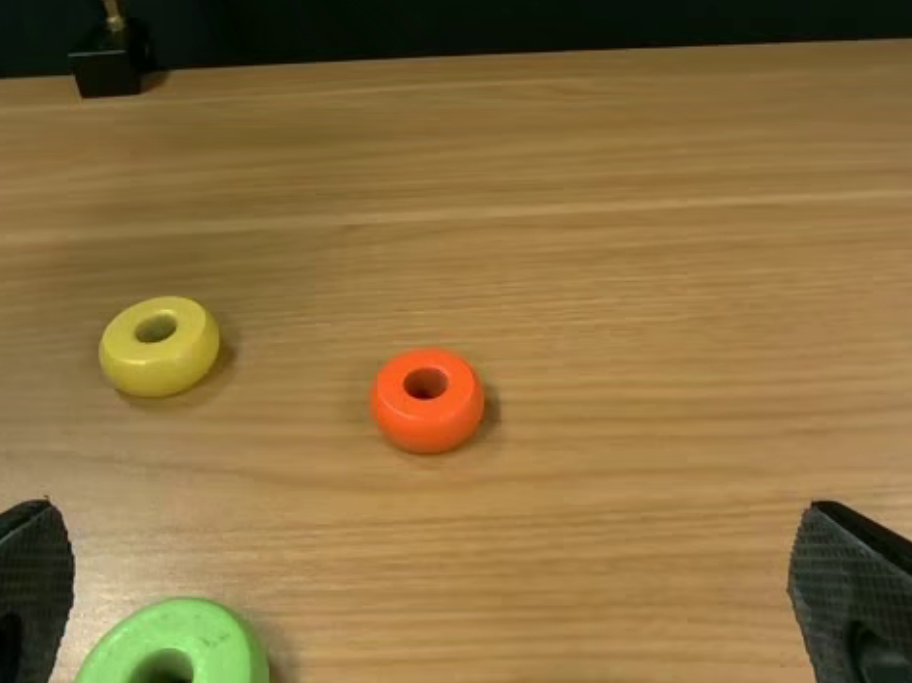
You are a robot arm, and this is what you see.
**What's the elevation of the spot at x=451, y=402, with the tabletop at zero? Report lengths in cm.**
2.0

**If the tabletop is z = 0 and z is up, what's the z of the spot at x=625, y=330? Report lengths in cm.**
0.0

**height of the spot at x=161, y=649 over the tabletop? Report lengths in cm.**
2.0

